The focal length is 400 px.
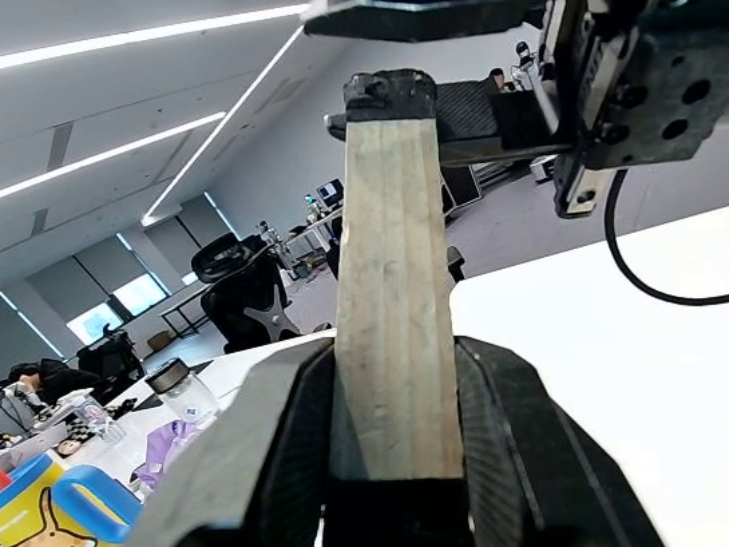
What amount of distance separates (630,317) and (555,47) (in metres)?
0.371

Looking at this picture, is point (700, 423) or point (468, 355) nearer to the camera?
point (468, 355)

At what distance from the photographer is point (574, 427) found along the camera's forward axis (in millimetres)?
57

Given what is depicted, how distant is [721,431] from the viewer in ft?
0.851

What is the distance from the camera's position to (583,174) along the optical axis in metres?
0.148

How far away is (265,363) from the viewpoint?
7.6cm

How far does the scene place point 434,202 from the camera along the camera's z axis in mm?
108

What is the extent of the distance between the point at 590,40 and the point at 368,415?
138mm

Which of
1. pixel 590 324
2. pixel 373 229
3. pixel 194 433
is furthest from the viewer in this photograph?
pixel 194 433

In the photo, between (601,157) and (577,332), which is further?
(577,332)

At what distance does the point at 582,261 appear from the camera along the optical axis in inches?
23.44

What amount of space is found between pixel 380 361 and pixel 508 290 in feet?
1.970

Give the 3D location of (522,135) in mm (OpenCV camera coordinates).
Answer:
(61, -52, 158)

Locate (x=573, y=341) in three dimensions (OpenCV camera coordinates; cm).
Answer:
(23.7, 7.7, 44.0)

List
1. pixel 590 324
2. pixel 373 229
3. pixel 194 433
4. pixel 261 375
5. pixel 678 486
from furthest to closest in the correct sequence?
pixel 194 433 → pixel 590 324 → pixel 678 486 → pixel 373 229 → pixel 261 375

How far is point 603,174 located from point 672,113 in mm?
26

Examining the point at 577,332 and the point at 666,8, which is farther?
the point at 577,332

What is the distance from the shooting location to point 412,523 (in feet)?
0.232

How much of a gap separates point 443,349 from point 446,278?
0.062ft

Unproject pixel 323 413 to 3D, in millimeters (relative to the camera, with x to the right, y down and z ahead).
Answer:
(-8, 27, 75)

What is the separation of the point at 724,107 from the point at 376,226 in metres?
0.125

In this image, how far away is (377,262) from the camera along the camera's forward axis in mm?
100

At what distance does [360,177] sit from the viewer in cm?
11.4
